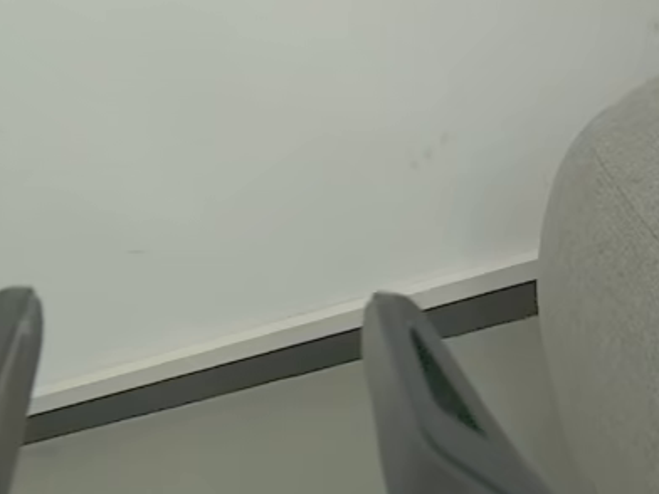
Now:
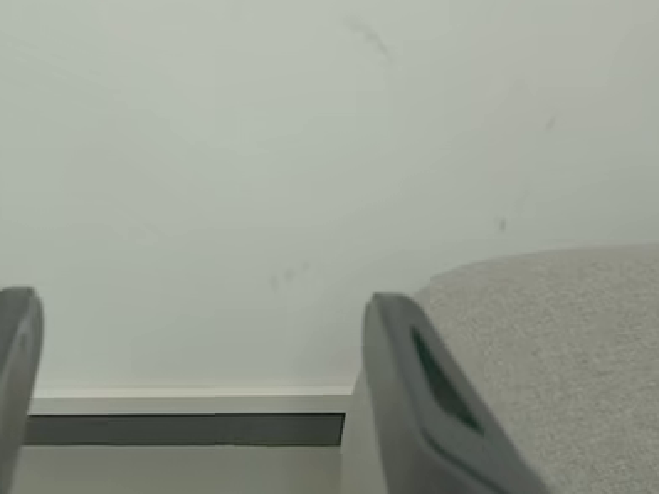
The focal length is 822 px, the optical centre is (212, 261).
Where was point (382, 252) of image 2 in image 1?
[532, 96]
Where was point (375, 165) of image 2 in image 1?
[498, 2]
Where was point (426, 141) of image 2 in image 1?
out of view
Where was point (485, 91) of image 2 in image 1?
out of view
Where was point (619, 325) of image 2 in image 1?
out of view
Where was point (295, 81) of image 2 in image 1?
out of view
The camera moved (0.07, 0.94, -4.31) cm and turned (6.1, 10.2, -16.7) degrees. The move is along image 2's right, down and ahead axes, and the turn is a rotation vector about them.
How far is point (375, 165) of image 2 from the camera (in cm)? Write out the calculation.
Match in image 1: (498, 2)
Lens distortion: small
Corrected for the turn = (498, 2) rotated by (-6.1, -10.2, 16.7) degrees = (384, 170)
Parallax in x = 384 - 375 = 9 px, too small to triangulate
Depth ≈ 74.5 cm
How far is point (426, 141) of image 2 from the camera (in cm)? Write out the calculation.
Match in image 1: out of view, so can't triangulate
Depth ≈ 73.2 cm
